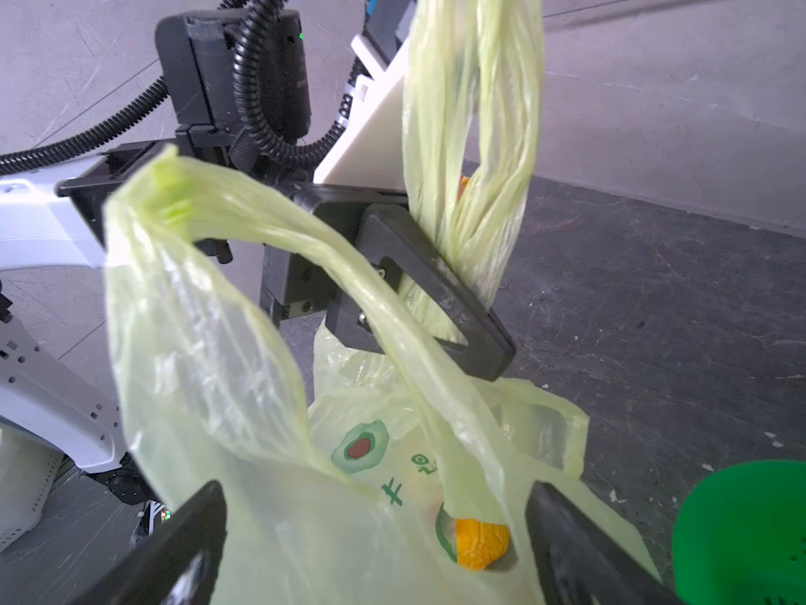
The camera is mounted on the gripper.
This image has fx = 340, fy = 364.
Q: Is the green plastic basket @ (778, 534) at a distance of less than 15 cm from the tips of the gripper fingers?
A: No.
